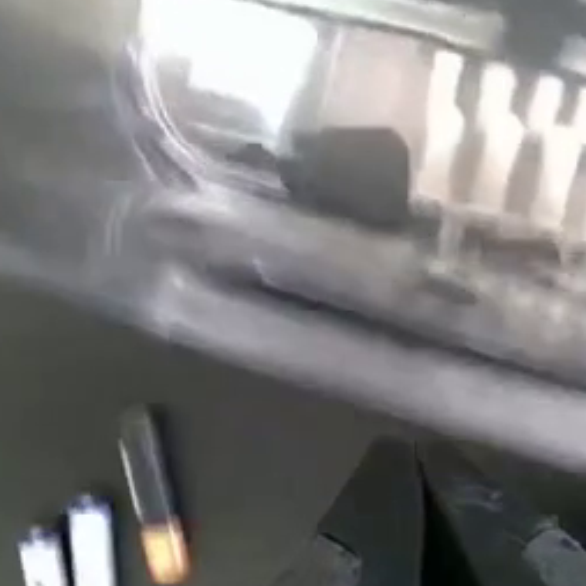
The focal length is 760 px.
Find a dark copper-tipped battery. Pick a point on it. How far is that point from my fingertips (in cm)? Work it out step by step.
Where the fingertips would meet: pixel (403, 471), depth ≈ 10.9 cm
Dark copper-tipped battery: pixel (144, 466), depth ≈ 19.1 cm
Ahead = object depth - fingertip depth = 19.1 - 10.9 = 8.2 cm
Right of the fingertips ≈ -5.8 cm
Down from the fingertips ≈ 1.3 cm
Distance = √(ahead² + right² + down²) = √(8.2² + (-5.8)² + 1.3²) = 10.1 cm
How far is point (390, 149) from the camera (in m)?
0.182
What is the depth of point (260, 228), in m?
0.186
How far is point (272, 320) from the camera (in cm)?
19.0
